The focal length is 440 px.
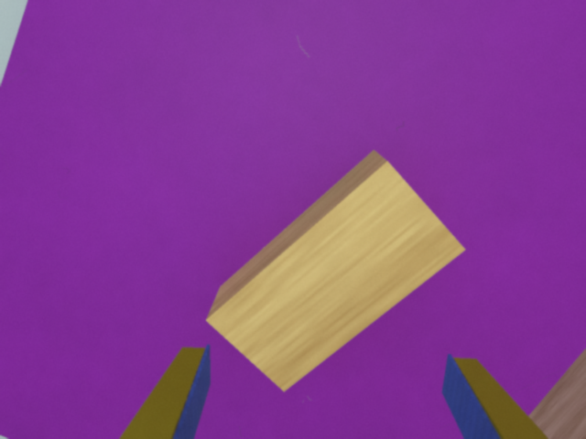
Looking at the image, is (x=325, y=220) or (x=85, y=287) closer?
(x=325, y=220)

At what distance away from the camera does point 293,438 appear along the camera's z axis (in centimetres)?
19.2

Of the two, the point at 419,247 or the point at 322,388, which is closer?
the point at 419,247

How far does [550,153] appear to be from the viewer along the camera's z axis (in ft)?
0.506

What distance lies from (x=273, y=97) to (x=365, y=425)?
0.468ft

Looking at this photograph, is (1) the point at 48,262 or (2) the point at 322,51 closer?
(2) the point at 322,51

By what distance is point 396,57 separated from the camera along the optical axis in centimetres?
14.6

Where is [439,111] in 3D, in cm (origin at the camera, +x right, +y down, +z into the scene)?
(5.1, -3.8, 15.1)

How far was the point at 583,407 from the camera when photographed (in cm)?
49.0

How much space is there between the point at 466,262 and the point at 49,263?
0.530ft

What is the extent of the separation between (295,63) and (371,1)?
0.031 meters

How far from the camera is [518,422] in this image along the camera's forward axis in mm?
82

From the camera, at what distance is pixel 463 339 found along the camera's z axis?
17.6 cm

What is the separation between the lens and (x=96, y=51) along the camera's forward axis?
148mm

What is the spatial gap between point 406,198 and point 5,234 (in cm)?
15.0

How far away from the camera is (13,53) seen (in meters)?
0.149

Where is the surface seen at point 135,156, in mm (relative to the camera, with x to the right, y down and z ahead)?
(-57, -23, 158)
